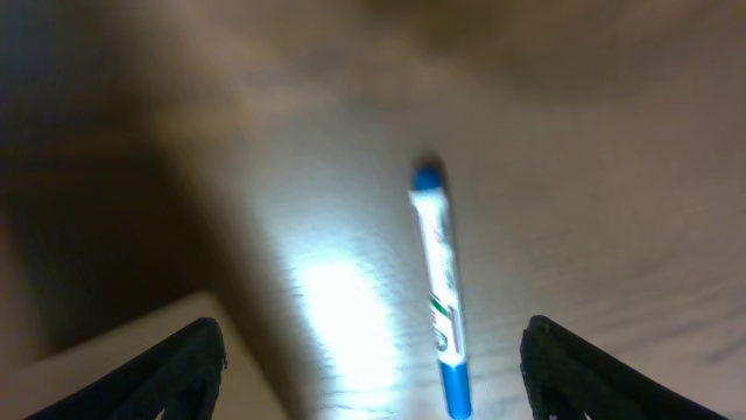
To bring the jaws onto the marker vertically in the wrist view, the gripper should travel 5 millimetres up.
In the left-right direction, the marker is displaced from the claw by 26 millimetres to the right.
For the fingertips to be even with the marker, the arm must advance 86 millimetres.
